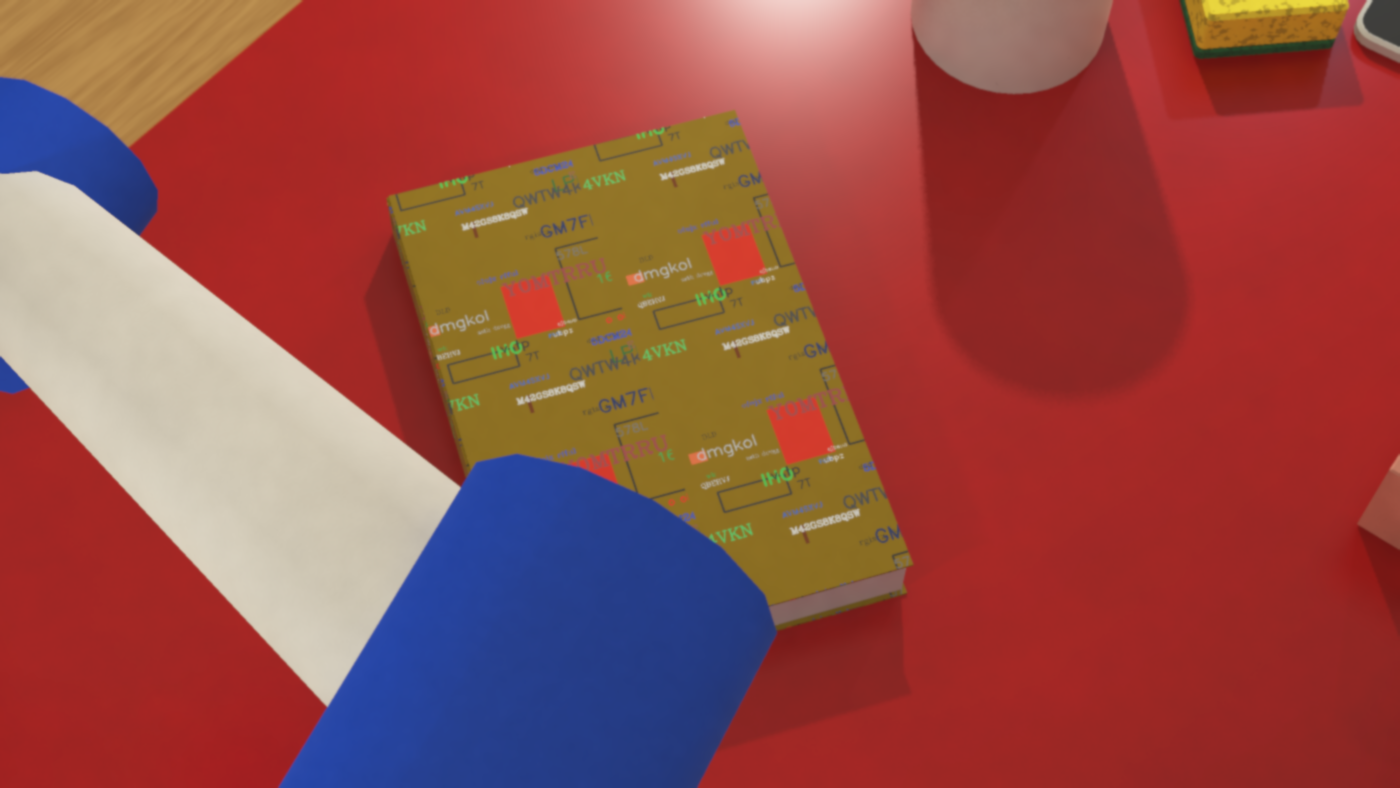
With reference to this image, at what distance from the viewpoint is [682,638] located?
0.38m

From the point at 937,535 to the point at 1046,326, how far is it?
104mm

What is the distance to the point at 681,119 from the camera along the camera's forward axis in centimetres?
98.3

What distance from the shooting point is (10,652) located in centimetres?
86.3

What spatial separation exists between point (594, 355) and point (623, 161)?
0.296ft

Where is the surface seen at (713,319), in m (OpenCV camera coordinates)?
(0.005, -0.029, 0.906)

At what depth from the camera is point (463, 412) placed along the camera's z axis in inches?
34.83

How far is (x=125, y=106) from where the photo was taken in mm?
2004

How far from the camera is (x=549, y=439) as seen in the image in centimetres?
88.0

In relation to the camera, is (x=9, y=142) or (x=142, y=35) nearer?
(x=9, y=142)

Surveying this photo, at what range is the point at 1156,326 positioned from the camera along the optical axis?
36.92 inches

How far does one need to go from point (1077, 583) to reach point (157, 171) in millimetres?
408

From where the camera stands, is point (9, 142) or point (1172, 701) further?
point (1172, 701)

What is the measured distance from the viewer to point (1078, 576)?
0.88 meters

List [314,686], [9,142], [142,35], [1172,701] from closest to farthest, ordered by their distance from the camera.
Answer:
[314,686] < [9,142] < [1172,701] < [142,35]

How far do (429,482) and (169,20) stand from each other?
66.78 inches

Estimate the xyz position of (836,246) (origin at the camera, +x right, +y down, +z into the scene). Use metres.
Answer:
(0.055, -0.060, 0.954)

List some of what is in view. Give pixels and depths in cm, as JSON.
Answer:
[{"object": "book", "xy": [655, 352], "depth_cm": 89.9}]
